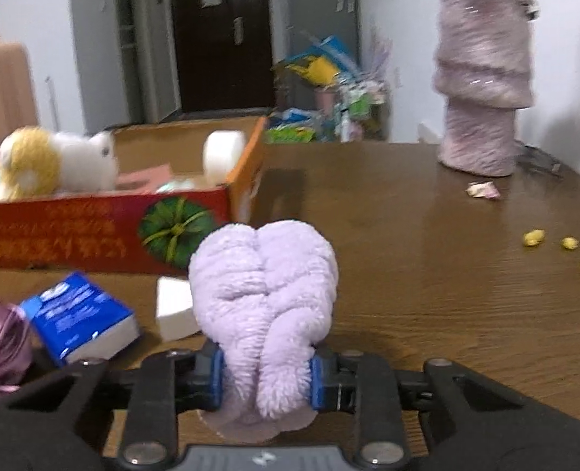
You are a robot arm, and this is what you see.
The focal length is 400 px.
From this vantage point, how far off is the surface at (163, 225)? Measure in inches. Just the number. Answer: 10.9
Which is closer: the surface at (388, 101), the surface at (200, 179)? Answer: surface at (200, 179)
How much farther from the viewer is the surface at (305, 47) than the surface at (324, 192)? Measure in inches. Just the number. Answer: 91.0
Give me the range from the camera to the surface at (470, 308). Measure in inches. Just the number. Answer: 10.0
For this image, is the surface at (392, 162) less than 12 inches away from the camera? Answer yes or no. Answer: no
